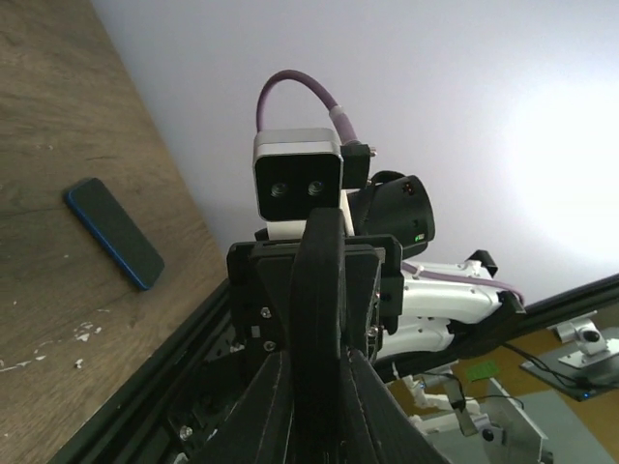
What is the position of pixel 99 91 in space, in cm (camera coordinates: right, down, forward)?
(-32.5, -21.8, 56.8)

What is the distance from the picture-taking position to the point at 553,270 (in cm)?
73.4

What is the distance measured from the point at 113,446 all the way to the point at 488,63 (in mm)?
772

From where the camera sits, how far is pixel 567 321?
732 millimetres

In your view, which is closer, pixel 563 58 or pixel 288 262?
pixel 288 262

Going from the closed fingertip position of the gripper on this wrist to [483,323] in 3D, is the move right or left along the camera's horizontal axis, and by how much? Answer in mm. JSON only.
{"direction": "right", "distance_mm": 202}

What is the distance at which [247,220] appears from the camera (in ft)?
2.526

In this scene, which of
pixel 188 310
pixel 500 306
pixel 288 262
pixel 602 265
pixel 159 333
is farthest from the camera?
pixel 602 265

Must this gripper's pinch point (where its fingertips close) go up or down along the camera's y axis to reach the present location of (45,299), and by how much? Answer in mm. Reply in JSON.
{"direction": "down", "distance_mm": 24}

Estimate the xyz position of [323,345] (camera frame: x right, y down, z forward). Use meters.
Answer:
(0.002, 0.022, 0.077)

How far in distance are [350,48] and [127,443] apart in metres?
0.676

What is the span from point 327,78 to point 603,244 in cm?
60.9

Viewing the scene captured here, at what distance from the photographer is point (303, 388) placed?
0.079 m

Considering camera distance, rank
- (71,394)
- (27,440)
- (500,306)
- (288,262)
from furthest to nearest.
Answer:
(500,306), (71,394), (27,440), (288,262)

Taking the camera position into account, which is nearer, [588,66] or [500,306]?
[500,306]

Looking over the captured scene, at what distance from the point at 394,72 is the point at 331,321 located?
699mm

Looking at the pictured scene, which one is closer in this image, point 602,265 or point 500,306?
point 500,306

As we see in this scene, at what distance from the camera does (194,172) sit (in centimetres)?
75.9

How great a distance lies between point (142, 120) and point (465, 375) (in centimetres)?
91.3

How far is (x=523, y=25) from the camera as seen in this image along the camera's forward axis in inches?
25.35

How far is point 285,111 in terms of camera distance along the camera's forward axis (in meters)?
0.721

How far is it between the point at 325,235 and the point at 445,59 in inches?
27.48

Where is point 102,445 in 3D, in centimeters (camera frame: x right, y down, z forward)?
(-19.2, 19.0, 34.0)

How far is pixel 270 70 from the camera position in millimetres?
708

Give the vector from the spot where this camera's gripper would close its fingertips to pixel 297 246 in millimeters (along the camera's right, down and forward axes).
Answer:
(-10, -29, 117)

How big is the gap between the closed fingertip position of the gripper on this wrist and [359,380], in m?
0.024

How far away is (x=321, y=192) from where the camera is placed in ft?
0.629
